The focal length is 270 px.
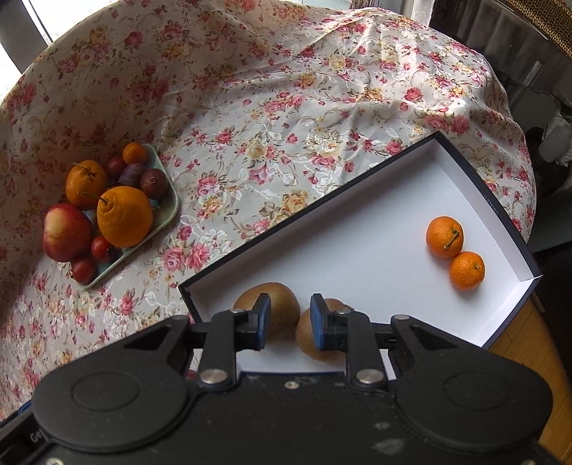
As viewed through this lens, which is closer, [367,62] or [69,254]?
[69,254]

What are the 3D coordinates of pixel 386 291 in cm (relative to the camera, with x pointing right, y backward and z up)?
(8.9, -24.2, -5.5)

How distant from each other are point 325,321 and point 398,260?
17.8cm

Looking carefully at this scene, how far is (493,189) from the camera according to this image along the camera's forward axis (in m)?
0.275

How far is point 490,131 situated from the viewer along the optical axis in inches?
10.99

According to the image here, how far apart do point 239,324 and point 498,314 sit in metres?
0.281

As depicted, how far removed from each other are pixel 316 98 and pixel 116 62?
0.271 m

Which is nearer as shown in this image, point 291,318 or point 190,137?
point 291,318

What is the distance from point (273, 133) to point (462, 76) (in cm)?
29.2

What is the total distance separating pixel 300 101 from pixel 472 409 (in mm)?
350

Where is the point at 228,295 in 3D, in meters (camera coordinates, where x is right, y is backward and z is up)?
(-0.063, -0.248, -0.059)

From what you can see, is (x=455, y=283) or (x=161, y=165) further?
(x=161, y=165)

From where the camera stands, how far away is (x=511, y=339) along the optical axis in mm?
214

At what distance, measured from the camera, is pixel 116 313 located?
9.78 inches

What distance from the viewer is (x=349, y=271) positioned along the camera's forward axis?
0.251 metres

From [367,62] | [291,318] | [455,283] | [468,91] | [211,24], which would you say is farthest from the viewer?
[367,62]

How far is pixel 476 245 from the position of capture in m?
0.252

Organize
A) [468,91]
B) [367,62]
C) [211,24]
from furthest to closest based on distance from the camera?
[367,62] → [211,24] → [468,91]

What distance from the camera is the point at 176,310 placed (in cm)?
24.8

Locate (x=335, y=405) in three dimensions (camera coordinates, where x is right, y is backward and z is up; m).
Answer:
(0.009, -0.047, -0.036)

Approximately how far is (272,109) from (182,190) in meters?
0.160

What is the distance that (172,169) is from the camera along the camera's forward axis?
12.27 inches

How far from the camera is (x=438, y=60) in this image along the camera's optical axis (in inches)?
11.91
